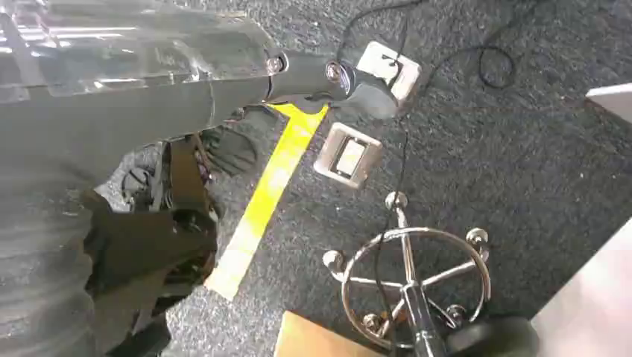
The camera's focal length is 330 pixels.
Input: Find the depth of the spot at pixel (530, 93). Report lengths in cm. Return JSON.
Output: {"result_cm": 50.6}
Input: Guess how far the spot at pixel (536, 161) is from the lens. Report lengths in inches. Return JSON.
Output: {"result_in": 21.4}
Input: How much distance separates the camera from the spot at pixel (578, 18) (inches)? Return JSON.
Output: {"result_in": 18.7}
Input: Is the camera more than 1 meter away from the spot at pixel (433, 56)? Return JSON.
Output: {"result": false}
